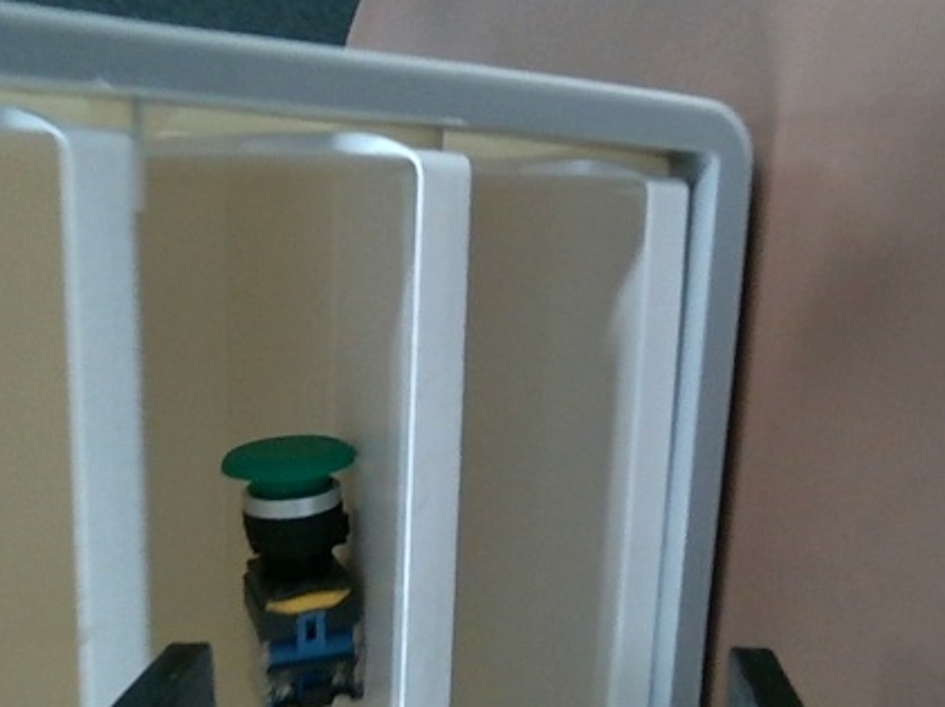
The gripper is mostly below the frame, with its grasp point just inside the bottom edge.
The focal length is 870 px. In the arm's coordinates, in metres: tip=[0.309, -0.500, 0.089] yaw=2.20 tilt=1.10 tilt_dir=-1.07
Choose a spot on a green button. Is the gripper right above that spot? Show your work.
Green button: at (295, 571)
Where the gripper would land: (832, 626)
Offset right in the picture ≈ -0.110 m
Offset up in the picture ≈ 0.005 m
Picture right, in the arm's axes = (cos(yaw), sin(yaw)) = (cos(2.20), sin(2.20)) = (-0.589, 0.808)
Picture up, in the arm's axes = (-sin(yaw), cos(yaw)) = (-0.808, -0.589)
Move = offset right × picture right + offset up × picture up = -0.110 × (-0.589, 0.808) + 0.005 × (-0.808, -0.589) = (0.061, -0.092) m
Target = tip + move = (0.309, -0.500) + (0.061, -0.092) = (0.370, -0.592) m
Distance to move = √(0.061² + (-0.092)²) = 0.110 m
Lined up (within 0.02 m)? 0.110 ≥ 0.02, so no
